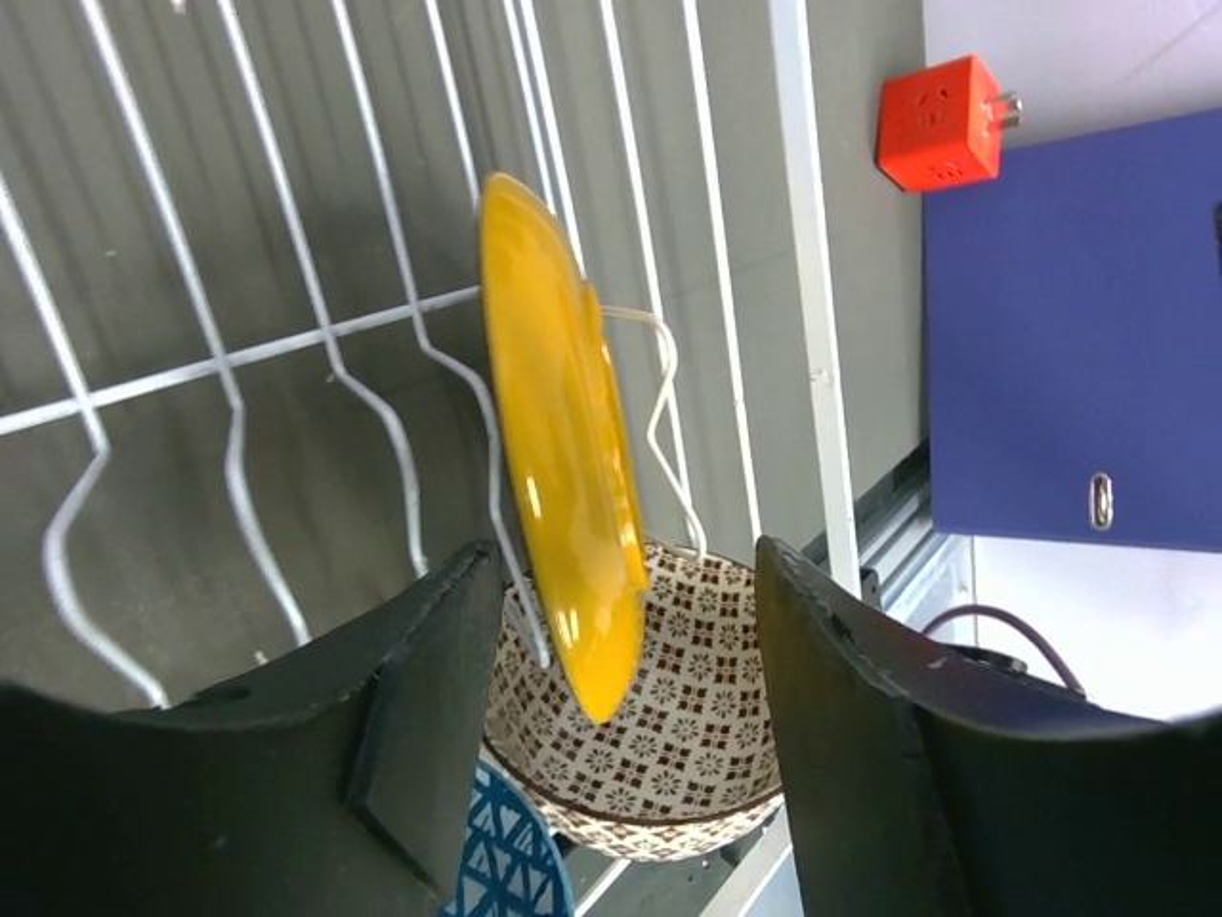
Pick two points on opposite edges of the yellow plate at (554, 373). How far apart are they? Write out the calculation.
Physical size ~ 12.9 cm
Edges: (519, 184), (614, 712)
Size in the image = sqrt((614 - 519)**2 + (712 - 184)**2) = 536 px
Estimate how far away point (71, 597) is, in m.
0.187
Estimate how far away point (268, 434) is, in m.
0.220
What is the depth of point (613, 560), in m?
0.169
